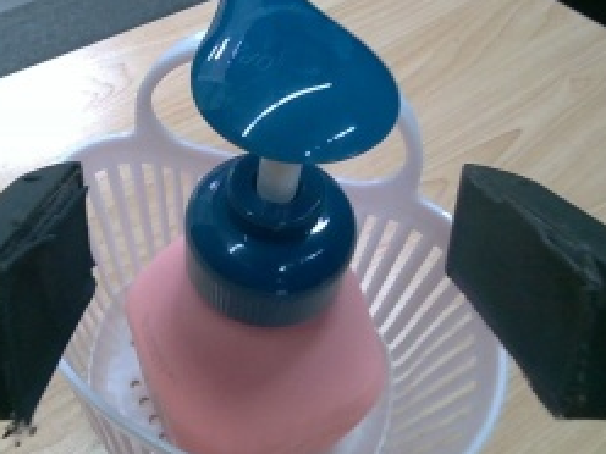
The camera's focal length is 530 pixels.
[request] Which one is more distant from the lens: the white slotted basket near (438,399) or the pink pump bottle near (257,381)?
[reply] The white slotted basket
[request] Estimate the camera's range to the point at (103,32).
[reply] Roughly 133.4 cm
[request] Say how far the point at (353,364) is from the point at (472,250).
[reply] Roughly 5.4 cm
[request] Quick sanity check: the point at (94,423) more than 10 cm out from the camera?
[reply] Yes
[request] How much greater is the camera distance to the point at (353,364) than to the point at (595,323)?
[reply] Roughly 6.6 cm
